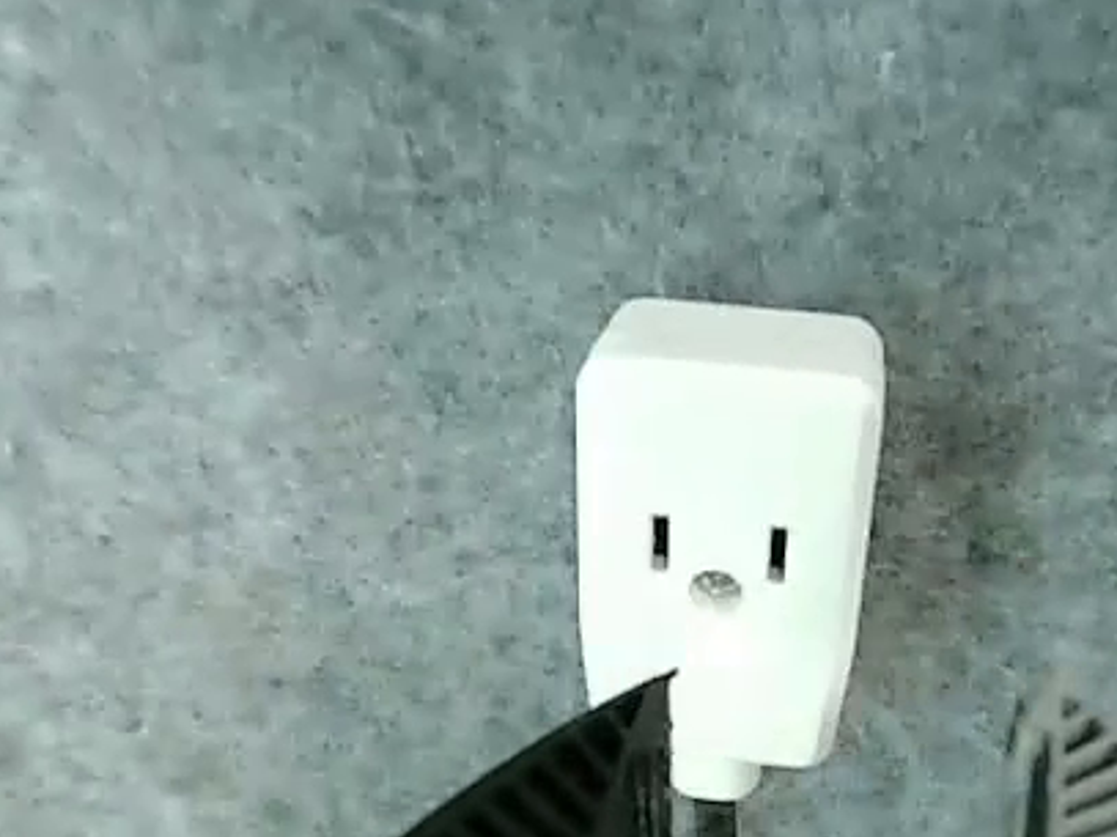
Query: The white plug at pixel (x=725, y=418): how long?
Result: approximately 0.055m
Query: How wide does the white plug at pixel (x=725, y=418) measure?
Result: approximately 0.028m
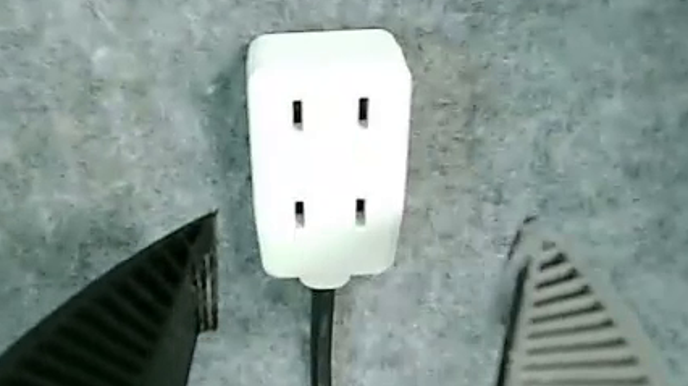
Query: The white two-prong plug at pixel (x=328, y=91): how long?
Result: approximately 0.051m
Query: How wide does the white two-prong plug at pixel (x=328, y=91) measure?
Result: approximately 0.029m
